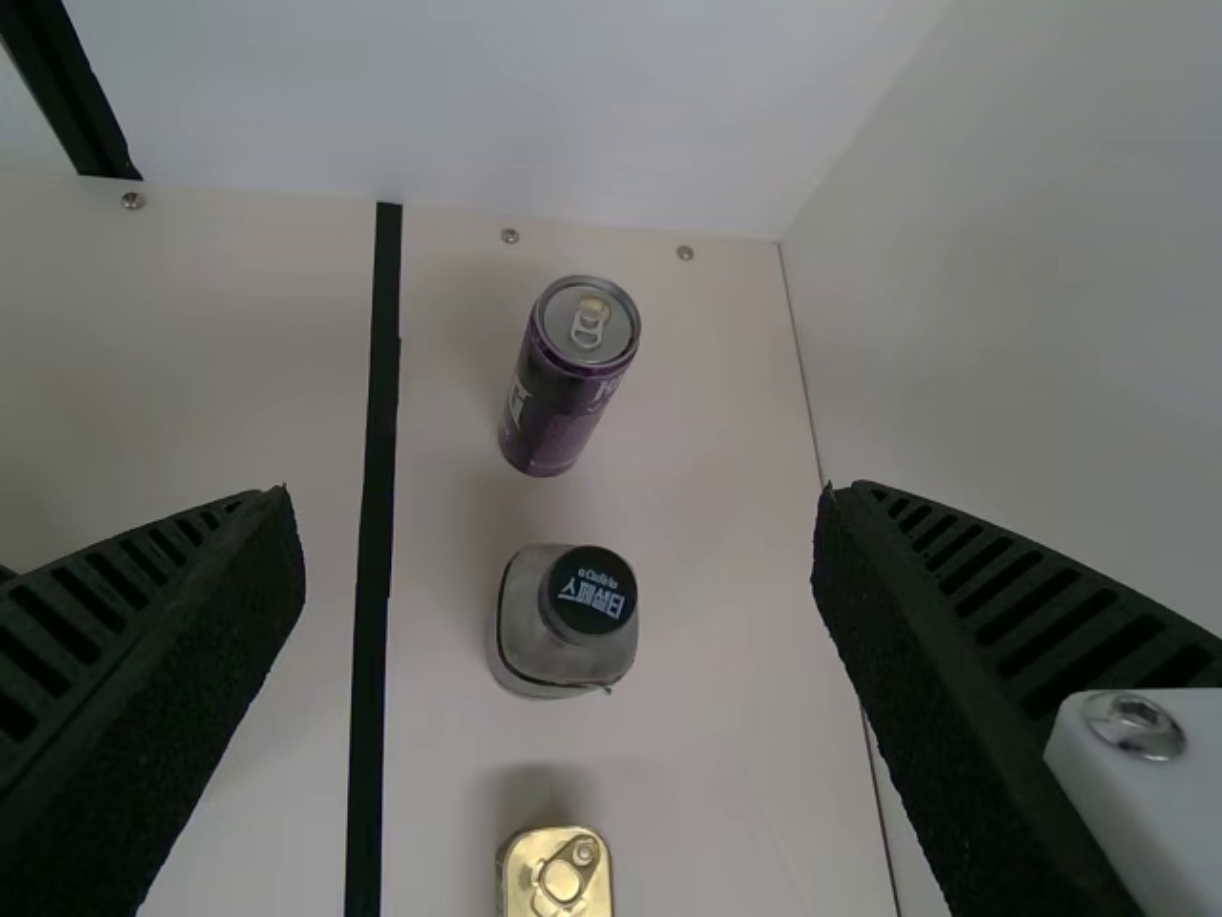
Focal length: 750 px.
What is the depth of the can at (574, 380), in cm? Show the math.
True span: about 5.3 cm
Edge pixels: (517, 361), (613, 393)
Apparent span = sqrt((613 - 517)^2 + (393 - 361)^2) = 101 px
Distance = focal length * true span / apparent span = 750 * 5.3 / 101 = 39.4 cm
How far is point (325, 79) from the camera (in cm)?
45.1
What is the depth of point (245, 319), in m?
0.491
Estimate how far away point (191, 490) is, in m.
0.444
